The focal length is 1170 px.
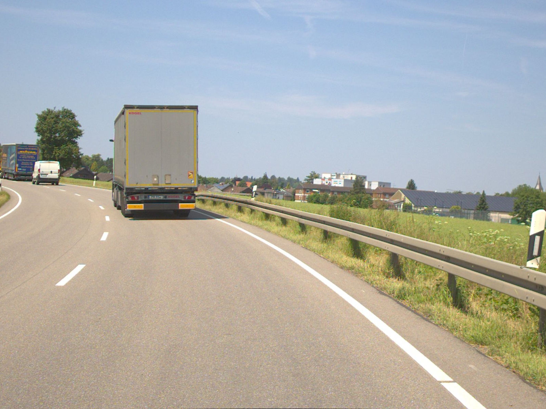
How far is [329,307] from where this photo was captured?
13.9 metres

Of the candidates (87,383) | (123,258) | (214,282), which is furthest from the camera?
(123,258)

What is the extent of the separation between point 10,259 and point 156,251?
350 cm

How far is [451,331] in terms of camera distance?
1186cm

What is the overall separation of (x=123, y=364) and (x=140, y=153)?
2988cm

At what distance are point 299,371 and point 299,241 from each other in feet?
60.9

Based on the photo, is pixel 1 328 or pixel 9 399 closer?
pixel 9 399

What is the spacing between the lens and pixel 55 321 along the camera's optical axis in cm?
1253

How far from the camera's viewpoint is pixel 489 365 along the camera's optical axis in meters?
9.63

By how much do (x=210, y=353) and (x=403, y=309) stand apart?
4.01 metres

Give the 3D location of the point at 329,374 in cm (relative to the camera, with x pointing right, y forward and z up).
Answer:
(45, 933, -135)

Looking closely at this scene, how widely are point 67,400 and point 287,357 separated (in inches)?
96.2

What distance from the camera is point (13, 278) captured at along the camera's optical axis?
17920 millimetres

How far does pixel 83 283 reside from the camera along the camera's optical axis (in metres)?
17.2

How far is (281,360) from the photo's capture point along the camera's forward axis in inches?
392

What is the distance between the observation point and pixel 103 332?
38.7ft

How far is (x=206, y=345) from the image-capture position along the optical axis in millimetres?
10758

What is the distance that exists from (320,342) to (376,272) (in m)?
7.53

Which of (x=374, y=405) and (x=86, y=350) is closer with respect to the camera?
(x=374, y=405)

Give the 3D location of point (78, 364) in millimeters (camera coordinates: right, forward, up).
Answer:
(-1618, 9737, -1322)

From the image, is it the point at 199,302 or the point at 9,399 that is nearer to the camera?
the point at 9,399

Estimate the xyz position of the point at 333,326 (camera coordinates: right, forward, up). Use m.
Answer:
(0.63, 12.13, -1.26)

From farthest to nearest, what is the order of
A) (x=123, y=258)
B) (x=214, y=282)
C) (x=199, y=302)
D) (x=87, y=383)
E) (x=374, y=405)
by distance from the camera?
(x=123, y=258) > (x=214, y=282) > (x=199, y=302) > (x=87, y=383) > (x=374, y=405)
